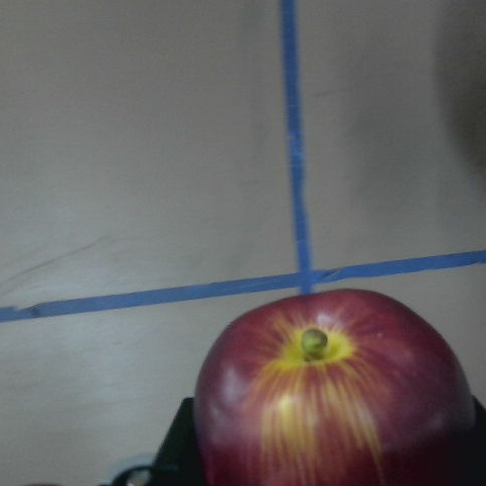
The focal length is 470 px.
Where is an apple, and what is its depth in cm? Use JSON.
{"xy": [326, 389], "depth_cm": 11.8}
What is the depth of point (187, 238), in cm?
30.6
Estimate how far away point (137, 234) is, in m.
0.301
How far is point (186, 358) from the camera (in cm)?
32.5
